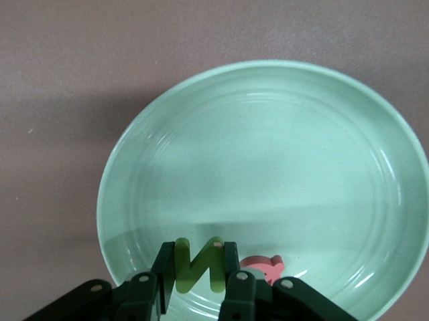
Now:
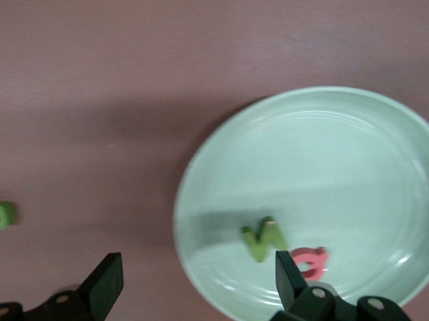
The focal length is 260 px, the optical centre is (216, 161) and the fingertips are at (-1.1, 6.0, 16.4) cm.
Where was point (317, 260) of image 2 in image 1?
[271, 271]
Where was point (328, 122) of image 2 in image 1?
[284, 108]
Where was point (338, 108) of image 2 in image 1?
[294, 89]
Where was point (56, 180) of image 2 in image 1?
out of view
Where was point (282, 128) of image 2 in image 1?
[228, 114]
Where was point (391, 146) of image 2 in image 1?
[358, 139]
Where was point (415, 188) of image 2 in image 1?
[387, 189]
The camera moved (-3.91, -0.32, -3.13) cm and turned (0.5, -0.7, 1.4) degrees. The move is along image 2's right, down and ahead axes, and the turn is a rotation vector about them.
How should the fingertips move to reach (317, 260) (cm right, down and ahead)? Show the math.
Same point in image 1: (271, 271)
Lens distortion: small
Without the rotation = (271, 271) rotated by (-0.5, 0.7, -1.4) degrees = (277, 273)
Disparity in x = 277 - 317 = -40 px
Pixels from centre = 277 - 216 = 61 px
Depth = (focal length * move right - pixels from centre * move ahead) / disparity = (260 * (-3.91) - 61 * (-3.13)) / (-40) = (-1016.6 - (-190.93)) / (-40) = -825.67 / (-40) = 20.6 cm
Right of the camera = (x - centre x) * depth / focal length = (317 - 216) * 20.6 / 260 = 8.0 cm
Down from the camera = (y - centre y) * depth / focal length = (260 - 161) * 20.6 / 260 = 7.8 cm
From the fingertips = (right, down, depth) - fingertips = (8.0, 7.8, 20.6) - (-1.1, 6.0, 16.4) = (9.1, 1.8, 4.2) cm
Is that point where the fingertips would close? no
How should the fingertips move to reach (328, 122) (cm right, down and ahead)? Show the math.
Same point in image 1: (284, 108)
Lens distortion: small
Without the rotation = (284, 108) rotated by (-0.5, 0.7, -1.4) degrees = (286, 109)
Disparity in x = 286 - 328 = -42 px
Pixels from centre = 286 - 216 = 70 px
Depth = (focal length * move right - pixels from centre * move ahead) / disparity = (260 * (-3.91) - 70 * (-3.13)) / (-42) = (-1016.6 - (-219.1)) / (-42) = -797.5 / (-42) = 19.0 cm
Right of the camera = (x - centre x) * depth / focal length = (328 - 216) * 19.0 / 260 = 8.2 cm
Down from the camera = (y - centre y) * depth / focal length = (122 - 161) * 19.0 / 260 = -2.9 cm
From the fingertips = (right, down, depth) - fingertips = (8.2, -2.9, 19.0) - (-1.1, 6.0, 16.4) = (9.3, -8.9, 2.6) cm
Is that point where the fingertips would close? no
